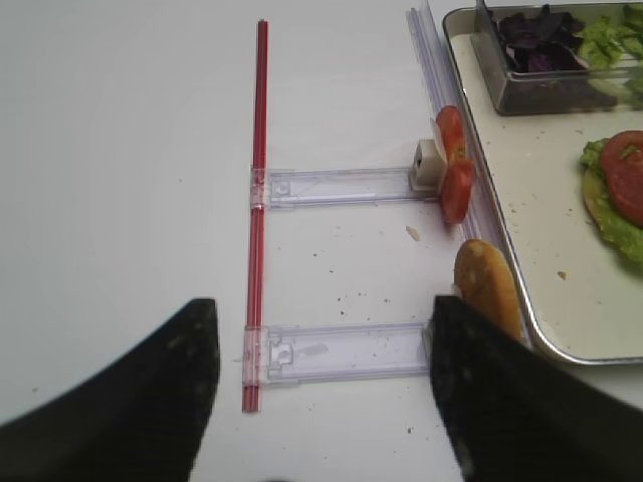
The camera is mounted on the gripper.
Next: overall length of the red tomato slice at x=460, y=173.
47 mm
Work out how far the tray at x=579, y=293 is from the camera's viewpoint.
353 mm
